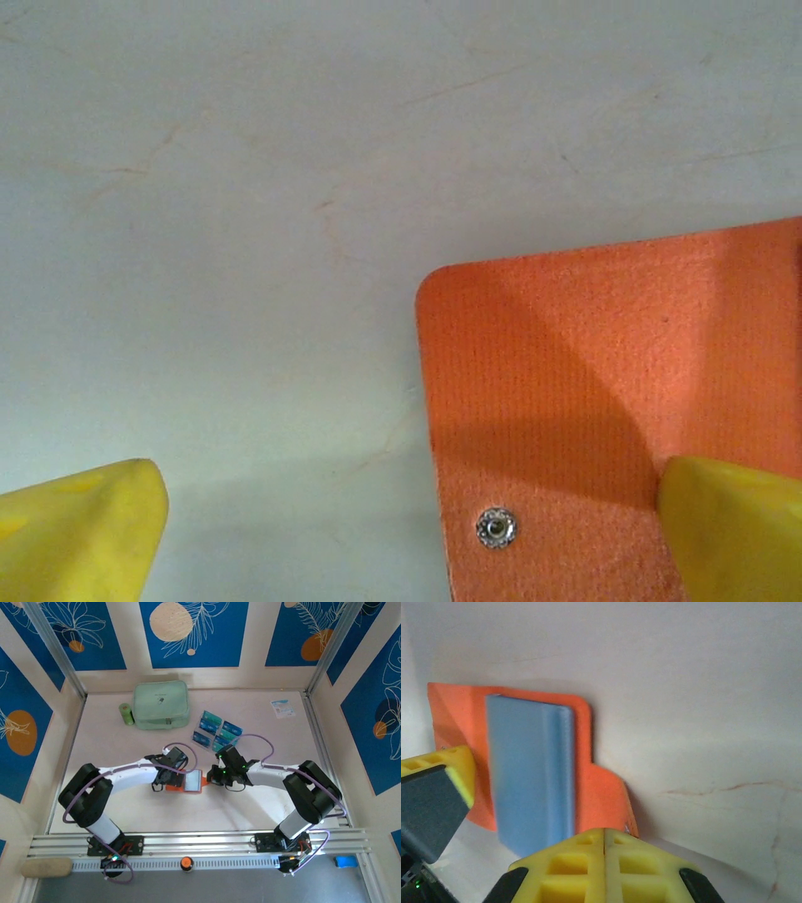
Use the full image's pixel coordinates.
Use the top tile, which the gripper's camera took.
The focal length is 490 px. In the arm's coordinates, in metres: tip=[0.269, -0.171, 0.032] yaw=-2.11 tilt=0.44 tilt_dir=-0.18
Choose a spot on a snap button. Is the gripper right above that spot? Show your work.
Snap button: pixel (499, 530)
Spot straight below the gripper: (422, 451)
Gap right in the picture ~ 0.018 m
Gap up in the picture ~ -0.010 m
Picture right, in the arm's axes = (cos(yaw), sin(yaw)) = (cos(-2.11), sin(-2.11)) = (-0.513, -0.858)
Picture up, in the arm's axes = (-sin(yaw), cos(yaw)) = (0.858, -0.513)
Move = gap right * picture right + gap up * picture up = 0.018 * (-0.513, -0.858) + (-0.010) * (0.858, -0.513) = (-0.018, -0.010) m
Target = tip + move = (0.269, -0.171) + (-0.018, -0.010) = (0.251, -0.181) m
Distance to move = sqrt((-0.018)**2 + (-0.010)**2) = 0.021 m
Lined up (within 0.02 m)? 0.021 >= 0.02, so no
